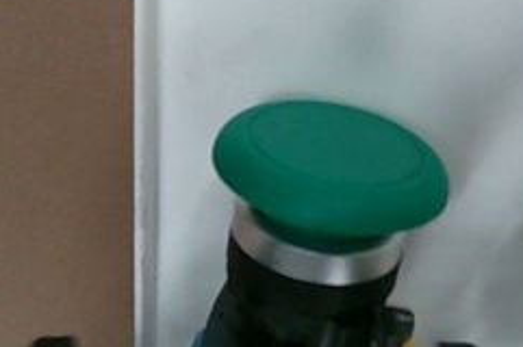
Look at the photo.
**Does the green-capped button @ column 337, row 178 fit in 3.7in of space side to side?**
Yes.

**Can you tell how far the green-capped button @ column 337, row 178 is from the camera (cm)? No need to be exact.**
14cm.

